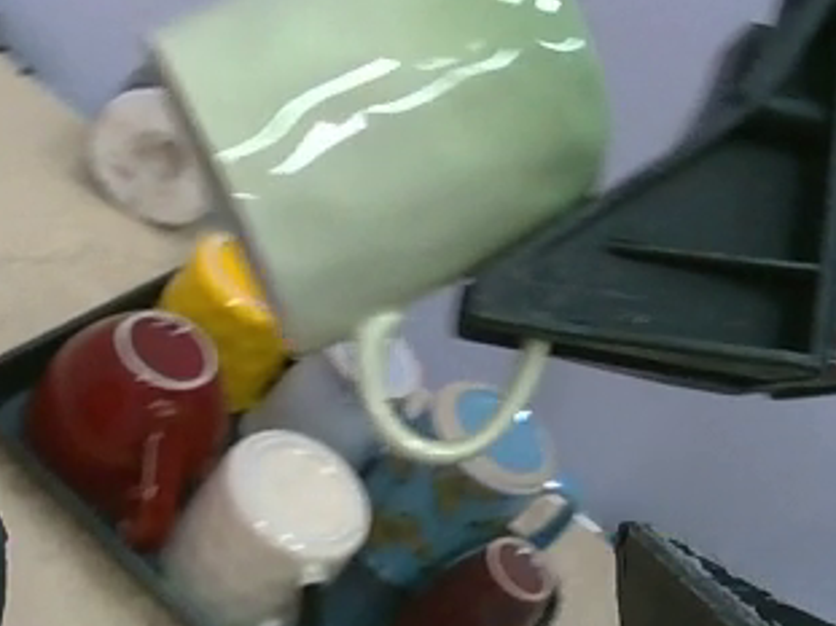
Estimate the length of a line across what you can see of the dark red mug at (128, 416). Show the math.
Physical size ≈ 11.1 cm
Endpoints: (80, 494), (189, 322)
Apparent size = √((189 − 80)² + (494 − 322)²) = 204 px
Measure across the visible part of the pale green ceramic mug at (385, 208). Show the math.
Physical size ≈ 8.7 cm
Endpoints: (257, 267), (607, 108)
Apparent size = √((607 − 257)² + (267 − 108)²) = 384 px
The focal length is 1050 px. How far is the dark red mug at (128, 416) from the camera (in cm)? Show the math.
Distance = focal length × physical size / apparent size = 1050 × 11.1 / 204 = 57.1 cm
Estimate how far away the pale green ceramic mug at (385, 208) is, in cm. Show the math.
Distance = focal length × physical size / apparent size = 1050 × 8.7 / 384 = 23.8 cm
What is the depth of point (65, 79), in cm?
87.7
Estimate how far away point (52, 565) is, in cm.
54.2
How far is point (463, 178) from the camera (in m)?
0.229
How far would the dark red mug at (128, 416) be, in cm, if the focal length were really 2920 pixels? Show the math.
Distance = focal length × physical size / apparent size = 2920 × 11.1 / 204 = 158.9 cm
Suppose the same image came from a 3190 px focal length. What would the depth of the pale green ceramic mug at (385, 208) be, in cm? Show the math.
Distance = focal length × physical size / apparent size = 3190 × 8.7 / 384 = 72.3 cm
